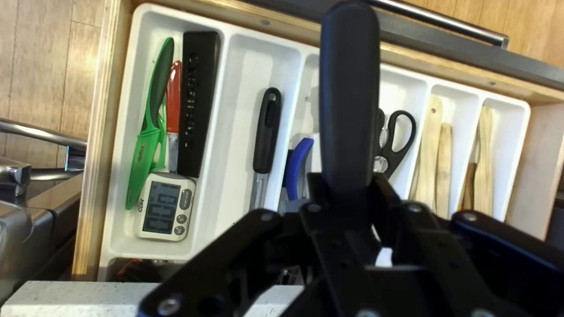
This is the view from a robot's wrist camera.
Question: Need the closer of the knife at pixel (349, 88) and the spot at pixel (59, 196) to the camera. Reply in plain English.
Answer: The knife at pixel (349, 88) is closer to the camera.

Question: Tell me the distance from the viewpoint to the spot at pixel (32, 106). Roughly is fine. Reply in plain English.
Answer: Close to 1.01 metres.

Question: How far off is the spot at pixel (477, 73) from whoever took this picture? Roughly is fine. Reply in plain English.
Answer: 0.41 metres, roughly.

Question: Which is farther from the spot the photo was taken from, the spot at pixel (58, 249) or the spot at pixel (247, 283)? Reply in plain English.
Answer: The farther one is the spot at pixel (58, 249).

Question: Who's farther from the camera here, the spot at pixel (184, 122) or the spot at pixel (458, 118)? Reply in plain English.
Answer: The spot at pixel (458, 118) is more distant.

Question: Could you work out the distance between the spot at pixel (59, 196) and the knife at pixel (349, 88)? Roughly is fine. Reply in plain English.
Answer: Around 0.36 metres.

